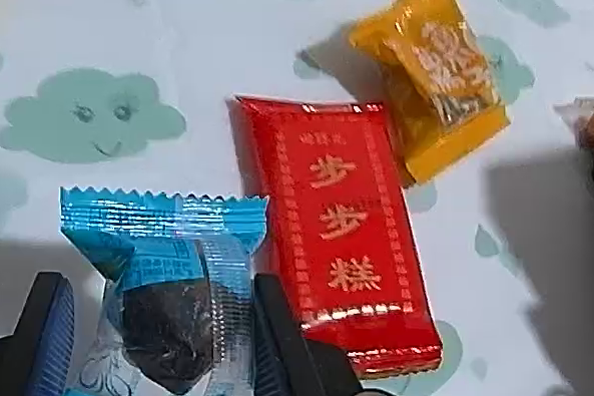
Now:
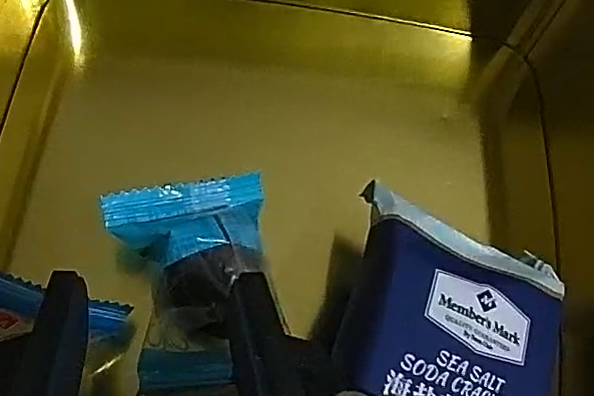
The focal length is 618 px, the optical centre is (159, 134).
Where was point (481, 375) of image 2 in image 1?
out of view
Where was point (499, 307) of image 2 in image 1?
out of view
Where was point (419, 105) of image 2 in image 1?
out of view
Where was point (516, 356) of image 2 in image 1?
out of view
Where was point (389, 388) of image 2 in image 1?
out of view
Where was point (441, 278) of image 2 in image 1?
out of view
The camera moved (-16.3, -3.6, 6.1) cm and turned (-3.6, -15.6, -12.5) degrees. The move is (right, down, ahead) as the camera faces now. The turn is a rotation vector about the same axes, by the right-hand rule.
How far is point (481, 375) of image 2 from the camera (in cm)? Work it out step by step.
Same point in image 1: out of view, so can't triangulate
Depth by eye ~ 11.2 cm
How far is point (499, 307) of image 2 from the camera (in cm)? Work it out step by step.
Same point in image 1: out of view, so can't triangulate
Depth by eye ~ 12.2 cm
